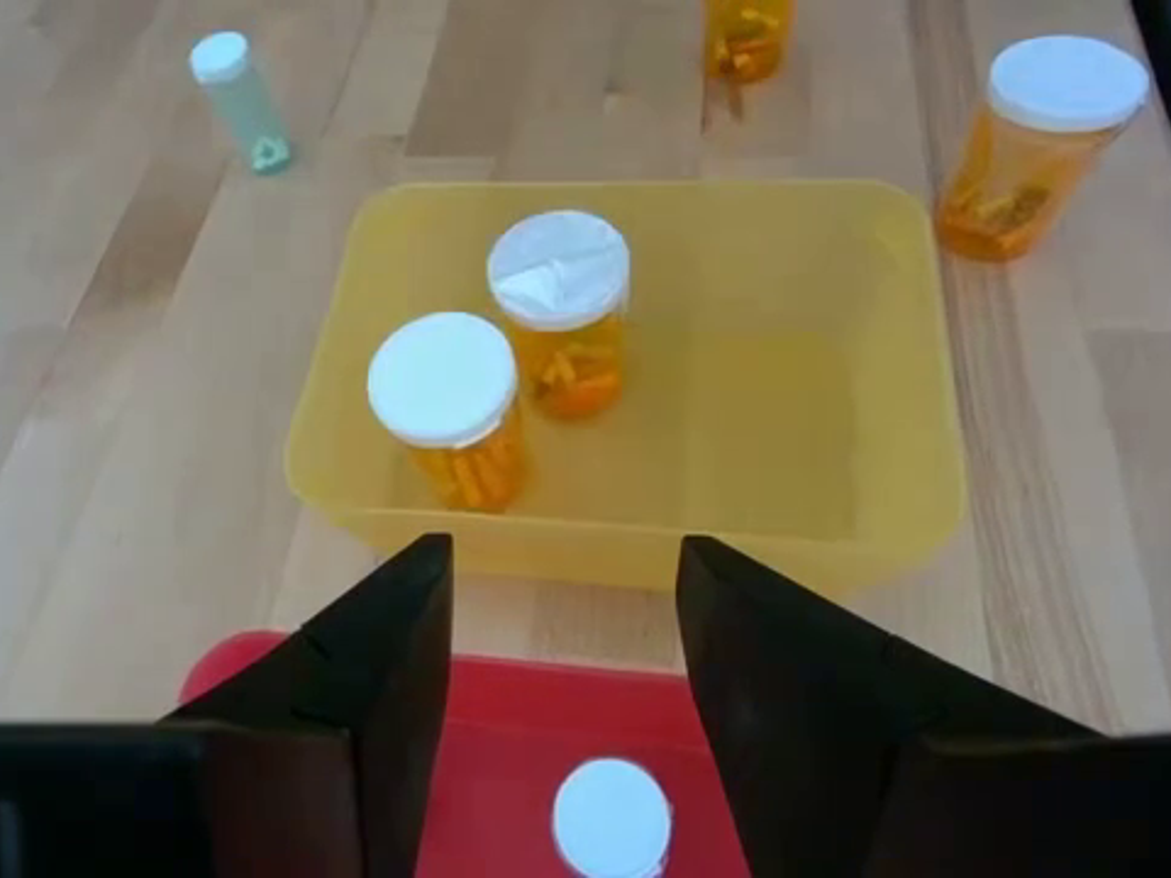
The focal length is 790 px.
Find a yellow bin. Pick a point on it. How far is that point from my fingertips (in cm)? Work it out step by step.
Where the fingertips would meet: pixel (565, 586), depth ~ 11.0 cm
Yellow bin: pixel (774, 442), depth ~ 28.5 cm
Ahead = object depth - fingertip depth = 28.5 - 11.0 = 17.5 cm
Right of the fingertips ~ 9.2 cm
Down from the fingertips ~ -2.1 cm
Straight-line distance = sqrt(ahead**2 + right**2 + down**2) = sqrt(17.5**2 + 9.2**2 + (-2.1)**2) = 19.9 cm
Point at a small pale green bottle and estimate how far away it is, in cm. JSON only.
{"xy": [228, 76], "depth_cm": 34.8}
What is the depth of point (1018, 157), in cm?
26.7
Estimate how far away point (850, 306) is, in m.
0.28
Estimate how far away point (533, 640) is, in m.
0.27
